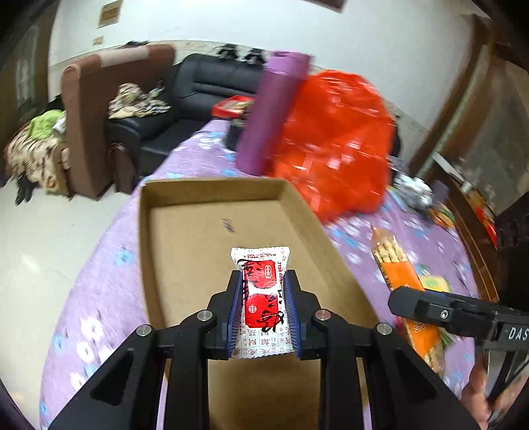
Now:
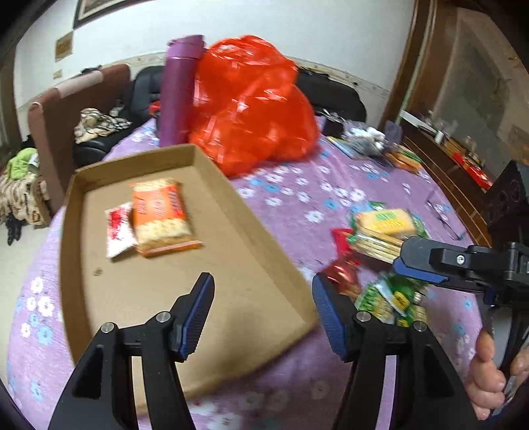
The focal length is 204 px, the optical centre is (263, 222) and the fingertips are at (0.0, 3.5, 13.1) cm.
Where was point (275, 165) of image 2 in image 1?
[351, 215]
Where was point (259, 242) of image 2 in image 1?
[354, 304]
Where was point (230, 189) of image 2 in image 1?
[328, 245]
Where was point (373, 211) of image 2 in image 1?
[422, 277]
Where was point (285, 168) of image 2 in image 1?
[358, 220]
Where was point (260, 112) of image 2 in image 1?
[359, 166]
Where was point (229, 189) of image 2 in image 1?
[328, 245]
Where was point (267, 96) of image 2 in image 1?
[369, 151]
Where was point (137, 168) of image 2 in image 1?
[219, 194]
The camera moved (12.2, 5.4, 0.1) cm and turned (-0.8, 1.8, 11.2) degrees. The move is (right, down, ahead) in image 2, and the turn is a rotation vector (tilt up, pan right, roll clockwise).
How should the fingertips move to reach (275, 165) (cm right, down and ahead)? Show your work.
Match in image 1: (351, 215)
Lens distortion: too large to triangulate
Depth by eye ≈ 35.2 cm
Right of the camera ≈ 2.0 cm
Down from the camera ≈ -10.1 cm
Offset = (right, down, depth) - fingertips = (2.0, -10.1, 35.2) - (0.0, 3.5, 13.1) = (2.0, -13.6, 22.1) cm
Between the fingers? no
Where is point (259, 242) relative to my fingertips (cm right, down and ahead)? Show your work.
Match in image 1: (354, 304)
Lens distortion: too large to triangulate
Depth by eye ≈ 21.2 cm
Right of the camera = (x - centre x) · depth / focal length = (259 - 263) · 21.2 / 204 = -0.4 cm
Down from the camera = (y - centre y) · depth / focal length = (242 - 222) · 21.2 / 204 = 2.1 cm
Offset = (right, down, depth) - fingertips = (-0.4, 2.1, 21.2) - (0.0, 3.5, 13.1) = (-0.4, -1.4, 8.1) cm
Between the fingers? no
